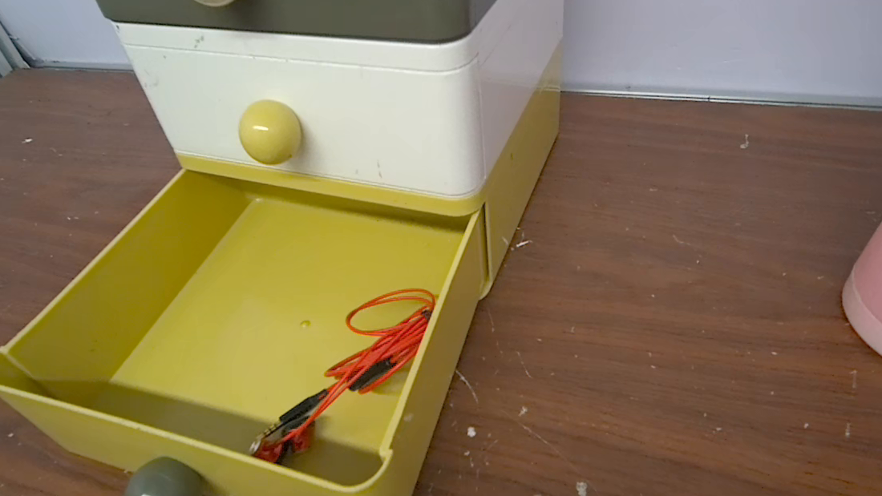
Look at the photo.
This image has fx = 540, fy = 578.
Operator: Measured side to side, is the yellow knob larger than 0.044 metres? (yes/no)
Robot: No.
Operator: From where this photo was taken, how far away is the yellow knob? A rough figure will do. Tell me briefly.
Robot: Roughly 0.26 metres.
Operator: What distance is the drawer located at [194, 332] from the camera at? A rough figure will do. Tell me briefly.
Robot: Somewhere near 0.33 metres.
